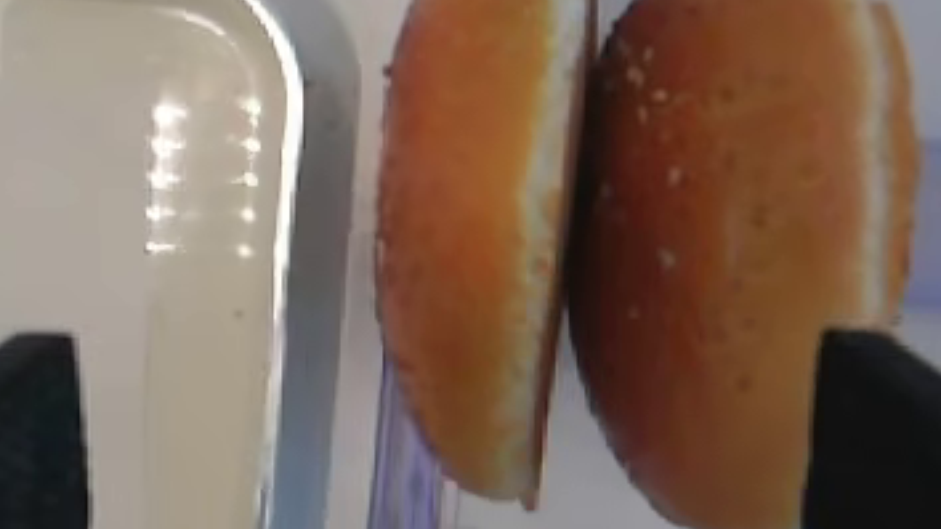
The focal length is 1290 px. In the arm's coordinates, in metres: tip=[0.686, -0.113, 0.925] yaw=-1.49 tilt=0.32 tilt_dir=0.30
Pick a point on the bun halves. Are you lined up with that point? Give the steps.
Bun halves: pixel (665, 216)
Spot straight below the gripper: (465, 324)
Offset right in the image: about 0.026 m
Offset up in the image: about 0.013 m
Image right, in the arm's axes = (cos(yaw), sin(yaw)) = (cos(-1.49), sin(-1.49)) = (0.081, -0.997)
Image up, in the arm's axes = (-sin(yaw), cos(yaw)) = (0.997, 0.081)
Move = offset right * image right + offset up * image up = 0.026 * (0.081, -0.997) + 0.013 * (0.997, 0.081) = (0.015, -0.025) m
Target = tip + move = (0.686, -0.113) + (0.015, -0.025) = (0.701, -0.138) m
Length of the move = sqrt(0.015^2 + (-0.025)^2) = 0.029 m
Lined up (within 0.02 m)? 0.029 >= 0.02, so no
